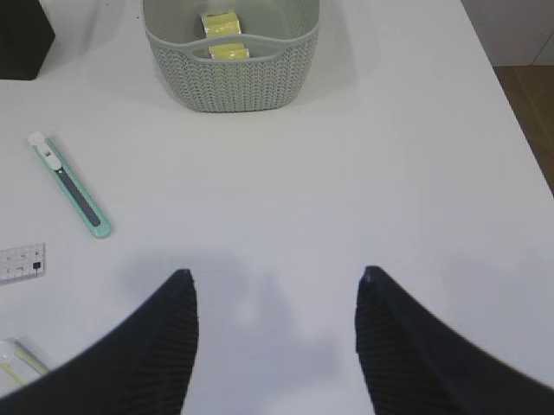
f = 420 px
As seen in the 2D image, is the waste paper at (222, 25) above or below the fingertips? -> above
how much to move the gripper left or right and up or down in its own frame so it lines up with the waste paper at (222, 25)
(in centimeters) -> left 4.9 cm, up 4.6 cm
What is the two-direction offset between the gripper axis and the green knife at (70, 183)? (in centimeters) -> left 16.8 cm, down 7.0 cm
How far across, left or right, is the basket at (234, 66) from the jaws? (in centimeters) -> left 2.8 cm
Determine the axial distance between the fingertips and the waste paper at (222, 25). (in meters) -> 0.398 m
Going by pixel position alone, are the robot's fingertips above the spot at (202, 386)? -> yes
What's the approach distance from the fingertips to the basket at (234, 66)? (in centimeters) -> 26.4 cm
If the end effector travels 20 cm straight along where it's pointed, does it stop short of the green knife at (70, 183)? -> yes
